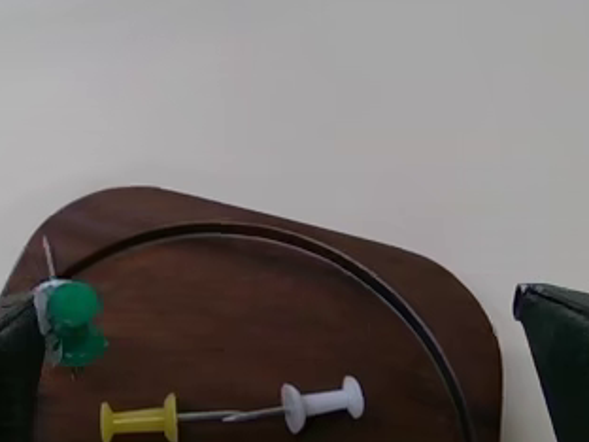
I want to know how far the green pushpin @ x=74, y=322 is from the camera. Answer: The green pushpin @ x=74, y=322 sits about 9.8 centimeters away.
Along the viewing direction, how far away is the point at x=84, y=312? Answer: 10.0 centimeters.
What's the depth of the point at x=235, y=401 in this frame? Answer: 12.7 centimeters.
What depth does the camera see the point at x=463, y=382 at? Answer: It's roughly 13.3 centimeters from the lens.
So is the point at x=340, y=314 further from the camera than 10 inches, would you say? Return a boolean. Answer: false
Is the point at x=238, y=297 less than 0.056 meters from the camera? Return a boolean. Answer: false
